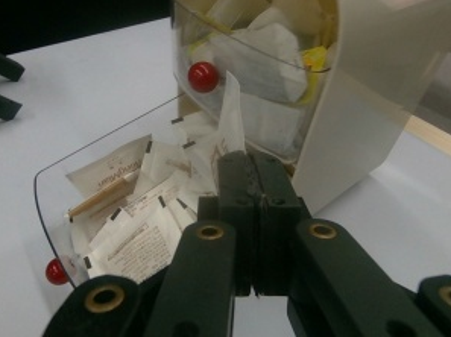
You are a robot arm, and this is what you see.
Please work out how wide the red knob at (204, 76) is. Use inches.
0.7

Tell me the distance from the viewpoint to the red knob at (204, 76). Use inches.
7.0

